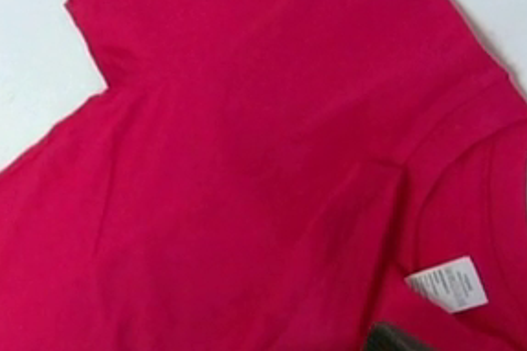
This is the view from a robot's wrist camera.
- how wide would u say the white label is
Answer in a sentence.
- In reality, the white label is 0.028 m wide.
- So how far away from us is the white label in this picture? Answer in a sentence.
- Relative to the camera, the white label sits at a depth of 0.362 m.
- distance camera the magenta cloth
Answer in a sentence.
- The depth at the magenta cloth is 0.413 m.
